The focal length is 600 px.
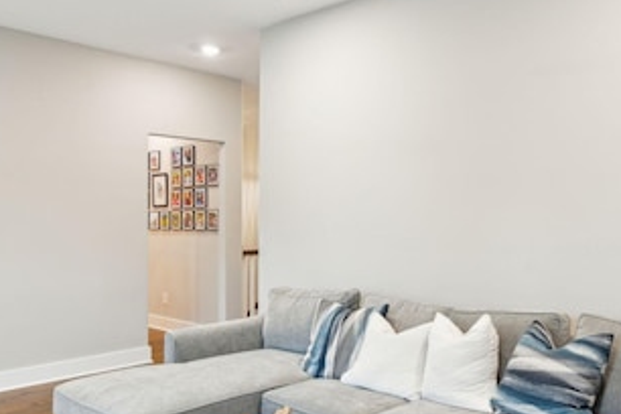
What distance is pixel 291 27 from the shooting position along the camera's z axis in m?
4.39

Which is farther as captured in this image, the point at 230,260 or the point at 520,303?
the point at 230,260

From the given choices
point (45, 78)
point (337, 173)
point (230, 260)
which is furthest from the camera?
point (230, 260)

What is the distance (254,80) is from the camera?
645 cm

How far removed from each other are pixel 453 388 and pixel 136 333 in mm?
3696

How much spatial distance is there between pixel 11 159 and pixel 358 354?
3.30 m

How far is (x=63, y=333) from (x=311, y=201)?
245cm

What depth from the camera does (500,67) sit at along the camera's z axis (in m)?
3.14

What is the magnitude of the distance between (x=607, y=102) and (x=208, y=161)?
4758 mm

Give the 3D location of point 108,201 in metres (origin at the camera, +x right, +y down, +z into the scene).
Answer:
(-1.72, -0.04, 5.39)

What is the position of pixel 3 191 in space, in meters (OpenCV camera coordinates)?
(-2.31, -0.11, 4.81)

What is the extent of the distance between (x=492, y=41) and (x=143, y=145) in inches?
137

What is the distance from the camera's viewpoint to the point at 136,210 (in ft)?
18.2

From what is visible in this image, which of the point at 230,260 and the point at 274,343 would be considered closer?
the point at 274,343

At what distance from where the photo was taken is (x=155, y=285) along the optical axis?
7.57 metres

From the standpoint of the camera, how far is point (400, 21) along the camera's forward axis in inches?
144

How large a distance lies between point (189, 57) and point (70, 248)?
1.96m

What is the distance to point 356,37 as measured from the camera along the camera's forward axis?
3.93m

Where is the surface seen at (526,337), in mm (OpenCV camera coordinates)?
(954, 574, 2522)

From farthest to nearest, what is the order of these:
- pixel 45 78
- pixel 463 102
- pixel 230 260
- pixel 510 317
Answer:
pixel 230 260
pixel 45 78
pixel 463 102
pixel 510 317

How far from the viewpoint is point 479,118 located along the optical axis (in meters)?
3.22

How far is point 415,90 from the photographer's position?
3.56m

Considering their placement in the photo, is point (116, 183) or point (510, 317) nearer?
point (510, 317)
